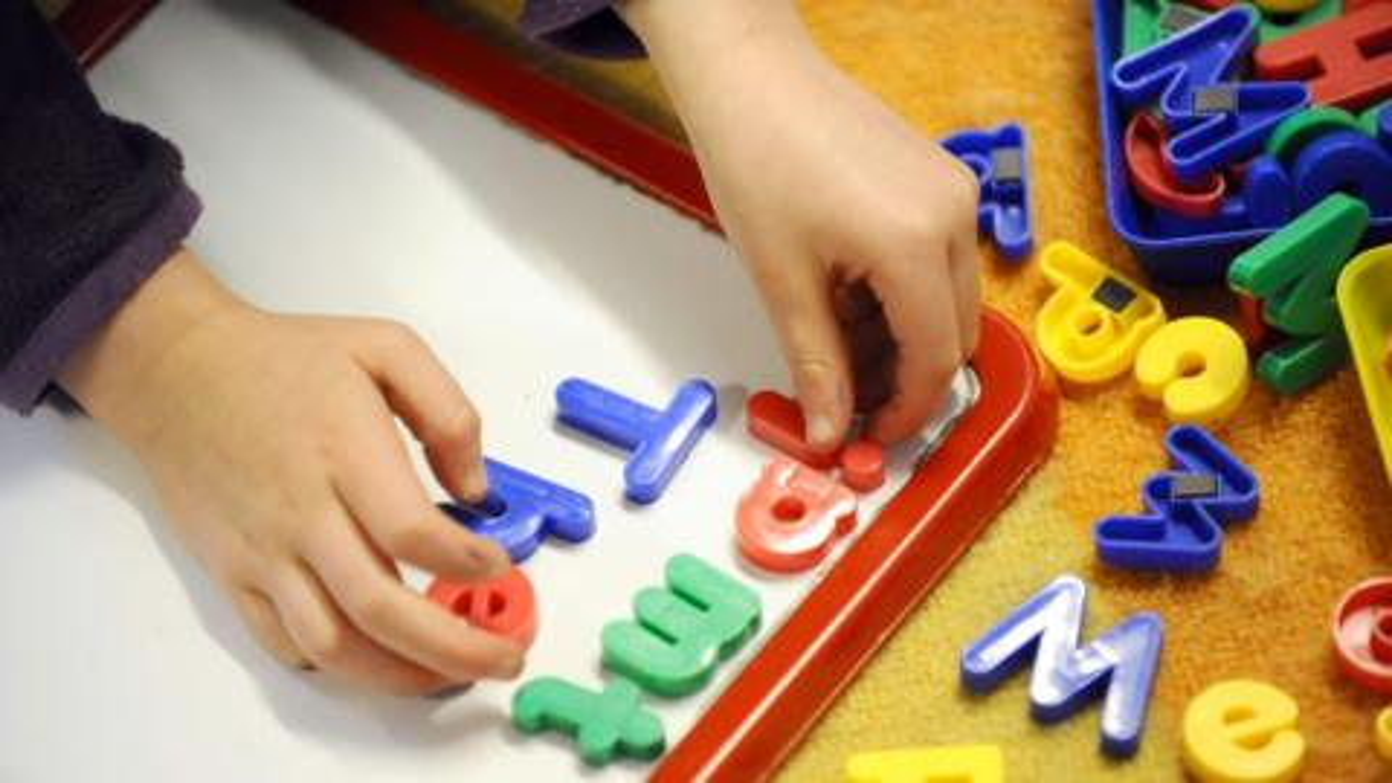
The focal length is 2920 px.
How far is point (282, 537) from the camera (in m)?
0.606
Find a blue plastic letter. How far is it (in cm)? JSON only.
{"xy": [1071, 662], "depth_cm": 60.9}
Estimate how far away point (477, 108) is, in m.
0.737
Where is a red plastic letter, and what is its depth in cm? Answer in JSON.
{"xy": [793, 517], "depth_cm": 63.9}
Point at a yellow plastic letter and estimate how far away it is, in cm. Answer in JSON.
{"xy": [1091, 317], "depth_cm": 67.3}
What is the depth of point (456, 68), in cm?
74.2
